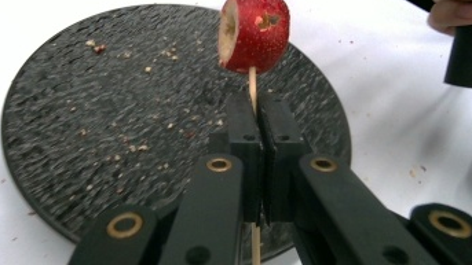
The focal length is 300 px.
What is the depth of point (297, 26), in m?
0.320
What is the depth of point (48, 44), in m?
0.195
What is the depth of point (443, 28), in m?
0.213
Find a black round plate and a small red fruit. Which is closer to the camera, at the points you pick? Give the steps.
Black round plate: pixel (114, 110), depth ≈ 18.5 cm
Small red fruit: pixel (253, 28), depth ≈ 9.0 cm
Compare the depths: 9.0 < 18.5
Answer: small red fruit
